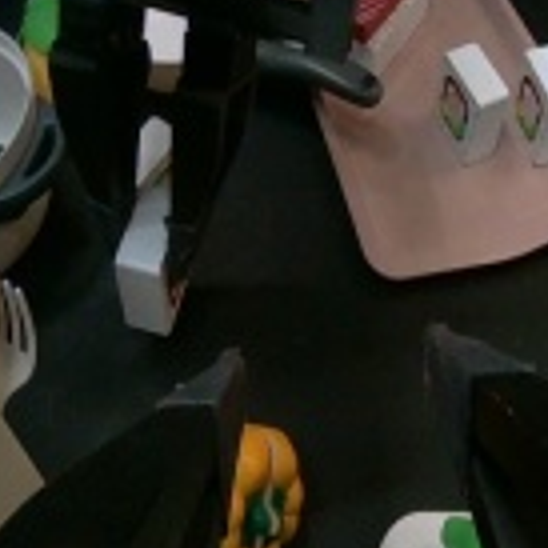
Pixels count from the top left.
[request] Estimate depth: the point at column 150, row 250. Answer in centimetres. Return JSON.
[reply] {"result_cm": 29.5}
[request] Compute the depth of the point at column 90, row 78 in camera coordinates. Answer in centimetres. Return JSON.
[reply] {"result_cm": 20.4}
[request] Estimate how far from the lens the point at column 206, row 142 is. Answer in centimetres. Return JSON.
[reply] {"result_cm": 23.4}
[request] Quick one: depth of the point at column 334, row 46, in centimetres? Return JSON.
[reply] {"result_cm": 19.1}
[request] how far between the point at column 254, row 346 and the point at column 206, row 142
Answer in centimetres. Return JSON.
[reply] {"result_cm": 13.4}
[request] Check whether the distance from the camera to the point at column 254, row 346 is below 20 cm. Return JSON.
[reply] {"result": false}
